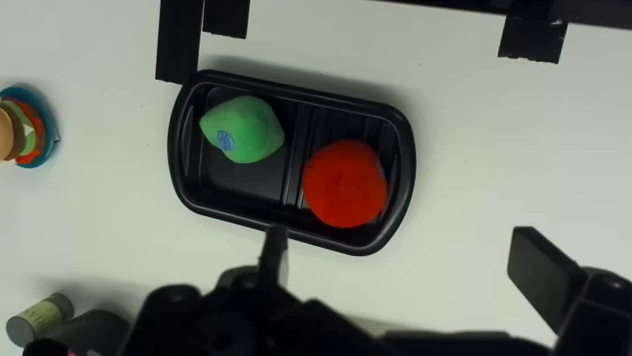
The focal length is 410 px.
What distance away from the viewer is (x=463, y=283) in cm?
41.9

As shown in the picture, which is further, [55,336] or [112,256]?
[112,256]

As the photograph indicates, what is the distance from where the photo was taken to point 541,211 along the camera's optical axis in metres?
0.39

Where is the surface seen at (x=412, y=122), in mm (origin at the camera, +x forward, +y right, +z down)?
(397, 93, -53)

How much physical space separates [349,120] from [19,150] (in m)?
0.38

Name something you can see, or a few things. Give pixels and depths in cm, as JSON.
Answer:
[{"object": "black tray", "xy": [350, 247], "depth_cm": 41.4}]

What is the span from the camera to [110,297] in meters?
0.54

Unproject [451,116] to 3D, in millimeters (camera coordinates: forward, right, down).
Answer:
(387, 127, -58)

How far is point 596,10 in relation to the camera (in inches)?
13.48

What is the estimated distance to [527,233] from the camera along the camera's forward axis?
14.7 centimetres

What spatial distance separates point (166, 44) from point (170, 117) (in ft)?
0.25

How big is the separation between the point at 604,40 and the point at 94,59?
19.82 inches

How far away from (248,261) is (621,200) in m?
0.38

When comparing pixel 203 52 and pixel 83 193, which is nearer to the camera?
pixel 203 52

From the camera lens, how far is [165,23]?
437mm

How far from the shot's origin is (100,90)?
474 millimetres

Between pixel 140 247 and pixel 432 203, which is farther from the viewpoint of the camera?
pixel 140 247

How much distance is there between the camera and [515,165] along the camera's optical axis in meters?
0.38
